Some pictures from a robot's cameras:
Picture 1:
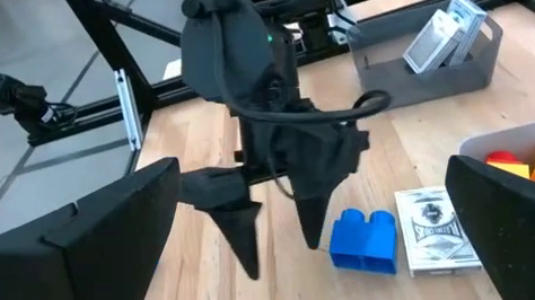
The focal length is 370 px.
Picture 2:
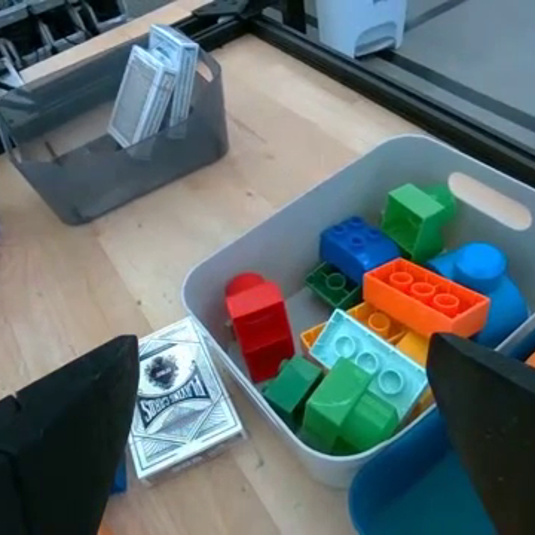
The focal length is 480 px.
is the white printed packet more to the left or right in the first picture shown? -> right
